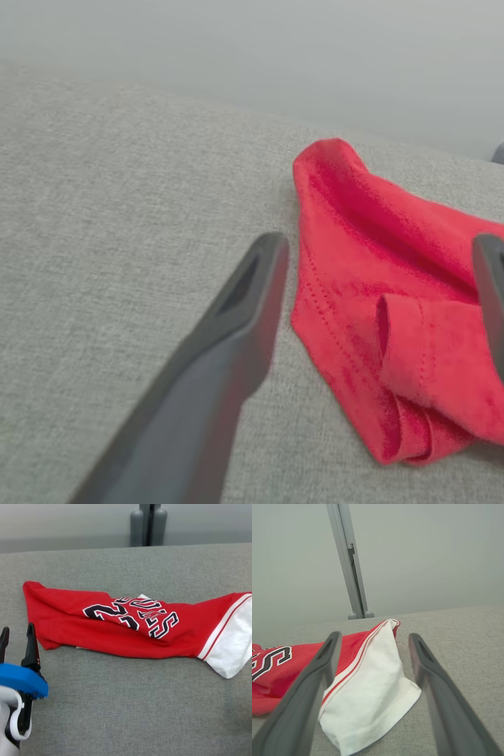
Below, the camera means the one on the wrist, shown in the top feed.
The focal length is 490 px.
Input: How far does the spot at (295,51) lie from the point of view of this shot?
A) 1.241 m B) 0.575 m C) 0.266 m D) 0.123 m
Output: B
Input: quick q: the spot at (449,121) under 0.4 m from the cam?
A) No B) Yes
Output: A
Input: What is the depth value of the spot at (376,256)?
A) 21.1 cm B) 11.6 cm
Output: A
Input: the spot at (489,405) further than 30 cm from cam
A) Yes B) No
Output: B
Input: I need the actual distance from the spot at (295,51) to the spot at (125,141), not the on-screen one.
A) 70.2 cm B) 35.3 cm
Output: B
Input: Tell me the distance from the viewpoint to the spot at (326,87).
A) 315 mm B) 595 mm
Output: B
